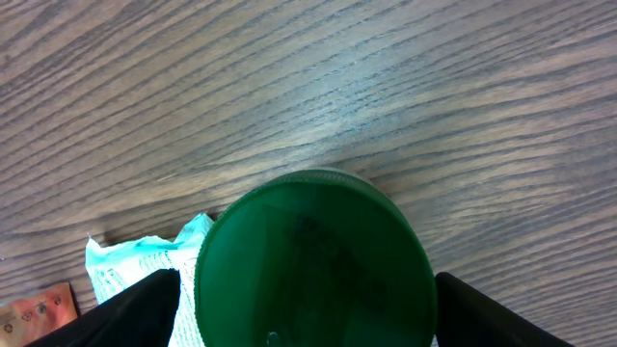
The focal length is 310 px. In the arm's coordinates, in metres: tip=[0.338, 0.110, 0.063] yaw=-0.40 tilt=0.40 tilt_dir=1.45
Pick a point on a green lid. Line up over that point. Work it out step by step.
Green lid: at (313, 252)
Spot straight below the gripper: (305, 287)
Gap right in the picture: about 0.005 m
Gap up in the picture: about 0.015 m
Picture right, in the arm's axes = (cos(yaw), sin(yaw)) = (cos(-0.40), sin(-0.40)) = (0.921, -0.389)
Picture up, in the arm's axes = (-sin(yaw), cos(yaw)) = (0.389, 0.921)
Move = gap right * picture right + gap up * picture up = 0.005 * (0.921, -0.389) + 0.015 * (0.389, 0.921) = (0.010, 0.012) m
Goal = tip + move = (0.338, 0.110) + (0.010, 0.012) = (0.348, 0.122) m
Distance to move = sqrt(0.010^2 + 0.012^2) = 0.016 m
Lined up already (within 0.02 m)? 0.016 < 0.02, so yes
